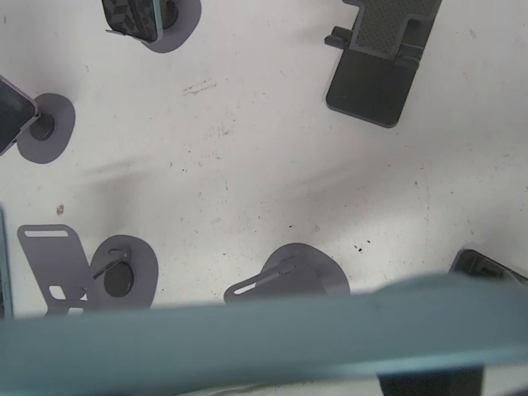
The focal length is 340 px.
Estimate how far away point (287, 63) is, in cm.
35.9
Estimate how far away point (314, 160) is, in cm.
33.1
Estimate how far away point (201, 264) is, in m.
0.339
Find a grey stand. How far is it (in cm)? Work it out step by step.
Pixel: (44, 140)
Edges: (33, 161), (62, 96)
Span in the image = √((62 - 33)² + (161 - 96)²) = 71 px
Actual span ≈ 8.4 cm
Depth = focal length · actual span / span in the image = 340 · 8.4 / 71 = 40.2 cm
